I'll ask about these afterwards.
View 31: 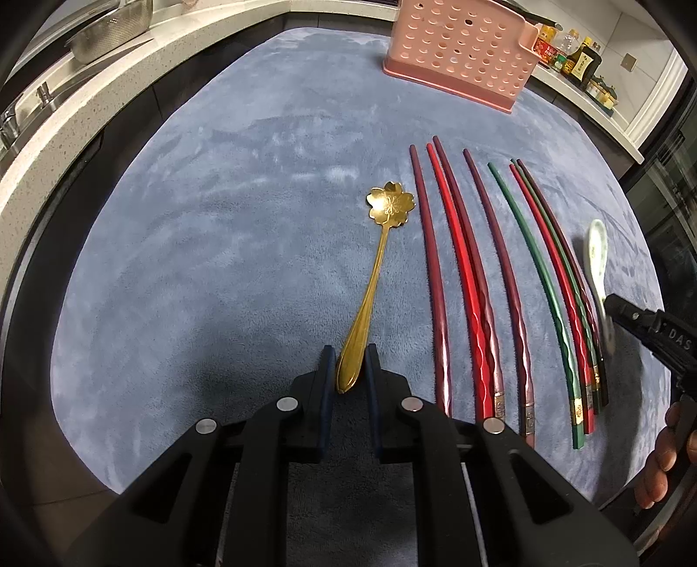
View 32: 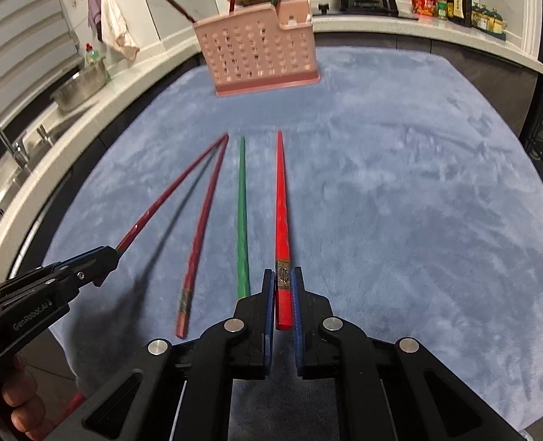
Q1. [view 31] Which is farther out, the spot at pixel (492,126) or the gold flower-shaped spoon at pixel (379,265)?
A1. the spot at pixel (492,126)

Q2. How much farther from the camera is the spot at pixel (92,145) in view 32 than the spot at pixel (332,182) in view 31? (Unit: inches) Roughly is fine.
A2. 10 inches

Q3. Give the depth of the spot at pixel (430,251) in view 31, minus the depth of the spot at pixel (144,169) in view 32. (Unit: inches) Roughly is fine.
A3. -6 inches

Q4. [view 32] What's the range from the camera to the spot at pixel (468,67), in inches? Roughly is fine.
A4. 20 inches

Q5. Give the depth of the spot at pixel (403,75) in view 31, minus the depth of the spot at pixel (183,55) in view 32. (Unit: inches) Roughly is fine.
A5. -15 inches

